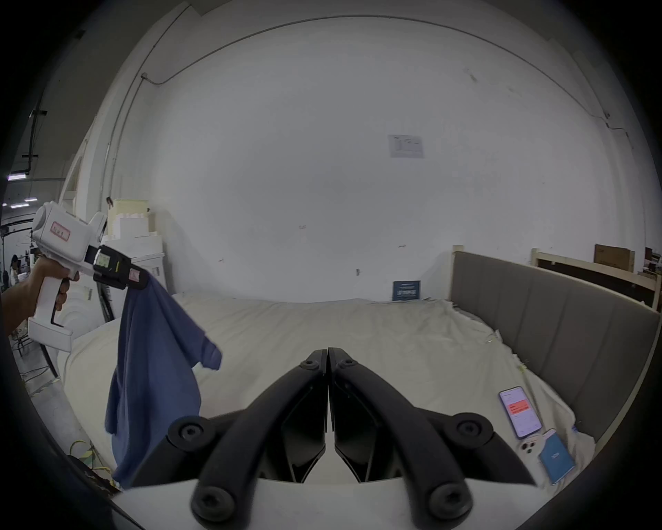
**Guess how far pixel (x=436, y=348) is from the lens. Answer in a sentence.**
The z-distance from the camera to pixel (x=436, y=348) is 59cm.

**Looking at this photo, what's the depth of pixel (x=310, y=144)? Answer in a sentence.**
Pixel (x=310, y=144) has a depth from the camera of 110cm.

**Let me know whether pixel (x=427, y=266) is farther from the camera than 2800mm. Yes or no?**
No

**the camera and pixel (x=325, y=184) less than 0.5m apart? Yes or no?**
No

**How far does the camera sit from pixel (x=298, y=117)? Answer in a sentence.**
From the lens, pixel (x=298, y=117) is about 107cm away.

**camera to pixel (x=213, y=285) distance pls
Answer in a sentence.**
Pixel (x=213, y=285) has a depth from the camera of 134cm.

